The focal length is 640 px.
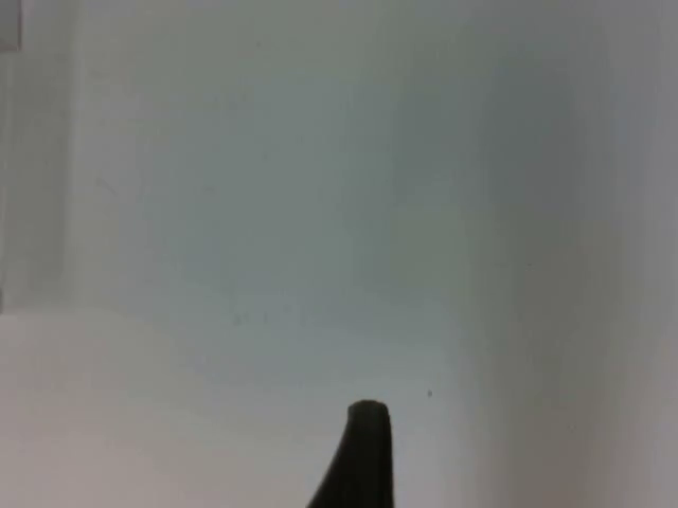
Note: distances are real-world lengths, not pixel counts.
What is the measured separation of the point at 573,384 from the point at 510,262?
69mm

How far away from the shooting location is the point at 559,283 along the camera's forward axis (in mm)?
332

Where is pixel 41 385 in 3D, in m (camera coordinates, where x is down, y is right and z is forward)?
(0.066, -0.172, 0.378)

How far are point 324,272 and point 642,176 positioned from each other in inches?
6.68

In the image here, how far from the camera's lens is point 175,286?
36.8 centimetres

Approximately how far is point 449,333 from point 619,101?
0.483ft

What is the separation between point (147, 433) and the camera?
0.365 m

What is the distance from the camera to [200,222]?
0.368 meters

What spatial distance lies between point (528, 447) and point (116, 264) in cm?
24.8

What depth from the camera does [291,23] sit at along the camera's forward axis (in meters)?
0.366

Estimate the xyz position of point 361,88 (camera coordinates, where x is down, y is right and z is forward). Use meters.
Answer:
(-0.102, 0.013, 0.357)

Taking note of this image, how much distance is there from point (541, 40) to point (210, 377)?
0.254 metres

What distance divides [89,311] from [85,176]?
0.262 feet

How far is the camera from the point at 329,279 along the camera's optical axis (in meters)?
0.353

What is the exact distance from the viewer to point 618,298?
32.7 centimetres

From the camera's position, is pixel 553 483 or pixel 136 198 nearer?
pixel 553 483

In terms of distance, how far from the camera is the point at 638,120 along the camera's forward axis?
0.331m

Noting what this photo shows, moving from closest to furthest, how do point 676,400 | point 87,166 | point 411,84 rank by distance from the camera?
point 676,400 < point 411,84 < point 87,166

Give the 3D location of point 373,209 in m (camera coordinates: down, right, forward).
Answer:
(-0.035, 0.019, 0.351)

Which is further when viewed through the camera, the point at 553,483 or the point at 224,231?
the point at 224,231

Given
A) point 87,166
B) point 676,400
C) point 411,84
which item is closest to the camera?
point 676,400

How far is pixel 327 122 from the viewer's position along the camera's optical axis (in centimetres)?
35.9

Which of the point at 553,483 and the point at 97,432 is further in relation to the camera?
the point at 97,432
